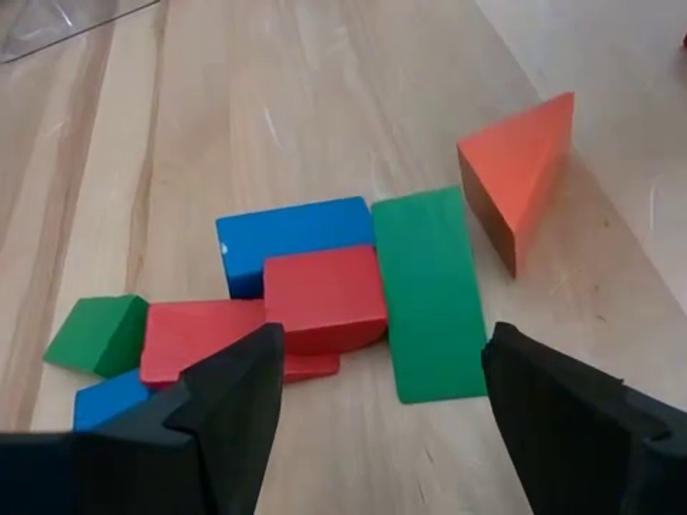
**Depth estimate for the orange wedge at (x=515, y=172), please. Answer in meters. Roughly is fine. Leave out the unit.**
0.14

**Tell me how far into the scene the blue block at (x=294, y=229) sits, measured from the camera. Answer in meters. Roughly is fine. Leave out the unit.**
0.18

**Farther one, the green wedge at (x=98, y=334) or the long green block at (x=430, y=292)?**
green wedge

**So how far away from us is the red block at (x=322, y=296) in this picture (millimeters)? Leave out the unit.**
149

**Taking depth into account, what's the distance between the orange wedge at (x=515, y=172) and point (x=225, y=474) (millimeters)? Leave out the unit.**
118

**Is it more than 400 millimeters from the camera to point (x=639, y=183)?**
No.

